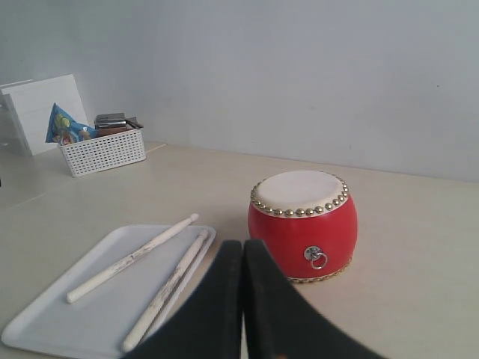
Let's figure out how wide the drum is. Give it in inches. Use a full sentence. The width across the drum works out to 5.1 in.
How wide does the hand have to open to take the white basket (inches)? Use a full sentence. The estimated width of the white basket is 3.5 in.
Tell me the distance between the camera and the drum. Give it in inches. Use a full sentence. The camera is separated from the drum by 16.2 in.
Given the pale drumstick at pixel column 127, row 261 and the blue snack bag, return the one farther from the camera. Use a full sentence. Between the pale drumstick at pixel column 127, row 261 and the blue snack bag, the object deeper in the scene is the blue snack bag.
